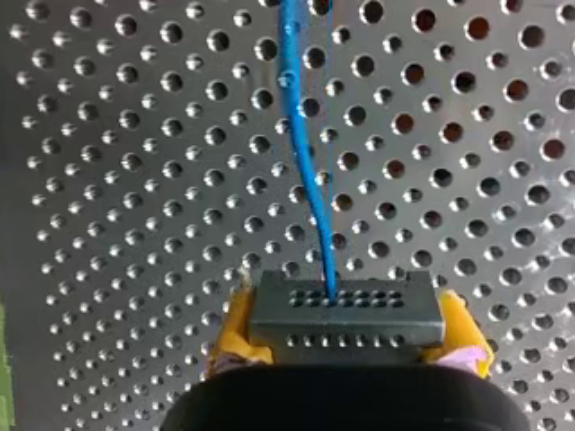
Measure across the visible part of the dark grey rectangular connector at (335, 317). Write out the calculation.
Actual size: about 4.0 cm
Edges: (252, 317), (441, 317)
Size in pixels = 441 - 252 = 189 px
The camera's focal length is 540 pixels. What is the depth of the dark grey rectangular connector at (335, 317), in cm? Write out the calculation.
Depth = focal length * actual size / size in pixels = 540 * 4.0 / 189 = 11.4 cm
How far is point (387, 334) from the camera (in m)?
0.114
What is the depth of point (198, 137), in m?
0.241
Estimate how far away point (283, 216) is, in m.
0.251
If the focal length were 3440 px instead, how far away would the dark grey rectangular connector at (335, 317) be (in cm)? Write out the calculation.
Depth = focal length * actual size / size in pixels = 3440 * 4.0 / 189 = 72.8 cm
